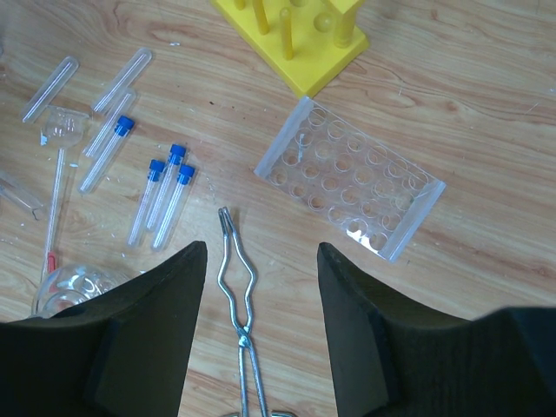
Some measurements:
Should you shift left or right to be lined up with the yellow holed tube rack located at (307,39)?
a. left
b. right
Answer:
b. right
If the hand keeps moving straight where it points, how far until the fingertips are level with the yellow holed tube rack located at (307,39)?
a. 219 mm
b. 323 mm
Answer:
a. 219 mm
